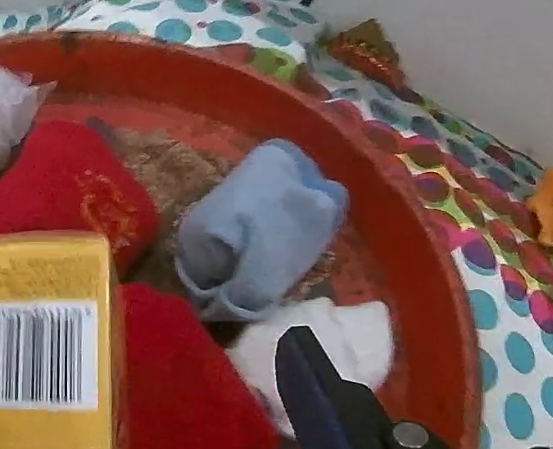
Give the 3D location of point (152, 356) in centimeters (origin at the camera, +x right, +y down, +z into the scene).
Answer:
(-3.5, 3.9, 14.1)

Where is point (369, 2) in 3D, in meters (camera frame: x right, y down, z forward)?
(0.084, -0.175, 0.377)

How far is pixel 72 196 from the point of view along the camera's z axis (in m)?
0.172

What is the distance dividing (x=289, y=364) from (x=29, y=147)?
13.2cm

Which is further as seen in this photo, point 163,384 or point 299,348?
point 163,384

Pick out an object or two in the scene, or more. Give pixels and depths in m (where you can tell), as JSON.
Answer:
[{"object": "white sock", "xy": [336, 345]}, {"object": "round red tray", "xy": [451, 304], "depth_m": 0.205}, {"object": "pale blue rolled sock", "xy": [254, 238], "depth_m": 0.176}]

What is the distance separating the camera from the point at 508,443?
0.690 ft

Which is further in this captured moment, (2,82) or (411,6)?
(411,6)

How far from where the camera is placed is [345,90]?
0.354m

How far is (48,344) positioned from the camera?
8.4 centimetres

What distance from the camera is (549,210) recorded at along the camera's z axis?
1.019 ft

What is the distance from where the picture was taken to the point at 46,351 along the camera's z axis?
3.27 inches

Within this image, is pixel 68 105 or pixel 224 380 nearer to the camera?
pixel 224 380

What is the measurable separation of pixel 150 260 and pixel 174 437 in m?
0.104

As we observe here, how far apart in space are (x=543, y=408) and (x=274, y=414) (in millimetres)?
163

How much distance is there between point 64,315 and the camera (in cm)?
8.7

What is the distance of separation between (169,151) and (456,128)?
0.233 metres

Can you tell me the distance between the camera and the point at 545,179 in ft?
1.050
